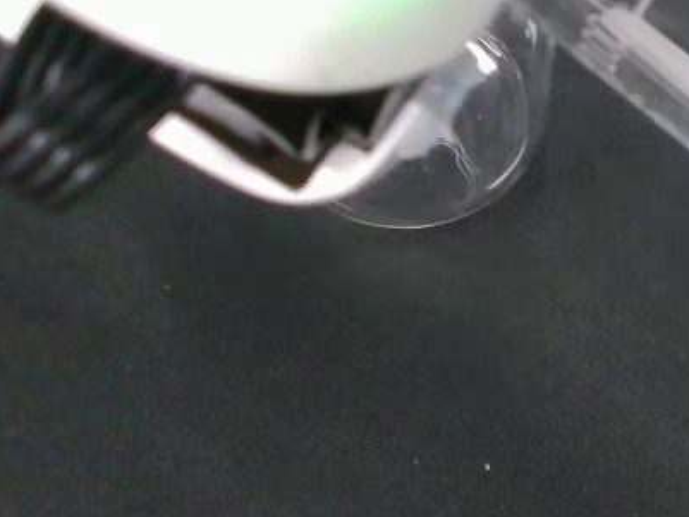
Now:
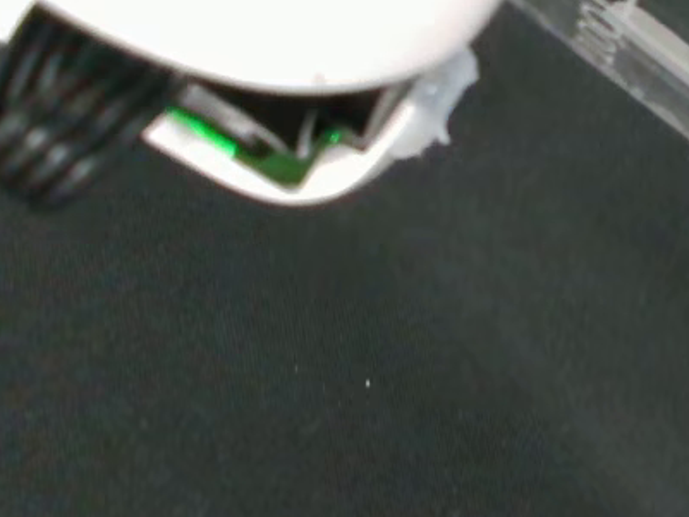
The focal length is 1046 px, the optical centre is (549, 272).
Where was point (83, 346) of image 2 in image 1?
[215, 461]
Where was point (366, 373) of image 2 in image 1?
[485, 457]
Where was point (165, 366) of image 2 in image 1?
[292, 472]
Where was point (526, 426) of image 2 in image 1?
[657, 495]
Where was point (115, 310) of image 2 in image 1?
[242, 423]
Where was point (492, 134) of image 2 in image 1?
[583, 205]
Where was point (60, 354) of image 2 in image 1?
[195, 472]
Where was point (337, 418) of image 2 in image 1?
[461, 506]
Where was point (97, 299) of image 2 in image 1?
[224, 416]
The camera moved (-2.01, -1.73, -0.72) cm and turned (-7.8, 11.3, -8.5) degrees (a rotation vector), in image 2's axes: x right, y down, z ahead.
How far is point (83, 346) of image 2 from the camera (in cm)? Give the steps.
Match in image 1: (215, 461)
Lens distortion: small
With the camera's turn undone = (215, 461) rotated by (7.8, -11.3, 8.5) degrees = (-41, 256)
Shift in x = -41 - 83 = -124 px
Pixels from centre = -41 - 549 = -590 px
Depth = (focal length · move right - pixels from centre · move ahead) / shift = (1046 · (-2.01) - (-590) · (-0.72)) / (-124) = (-2102.46 - 424.8) / (-124) = -2527.26 / (-124) = 20.4 cm
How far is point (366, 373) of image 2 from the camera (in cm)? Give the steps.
Match in image 1: (485, 457)
Lens distortion: small
With the camera's turn undone = (485, 457) rotated by (7.8, -11.3, 8.5) degrees = (259, 289)
Shift in x = 259 - 366 = -107 px
Pixels from centre = 259 - 549 = -290 px
Depth = (focal length · move right - pixels from centre · move ahead) / shift = (1046 · (-2.01) - (-290) · (-0.72)) / (-107) = (-2102.46 - 208.8) / (-107) = -2311.26 / (-107) = 21.6 cm
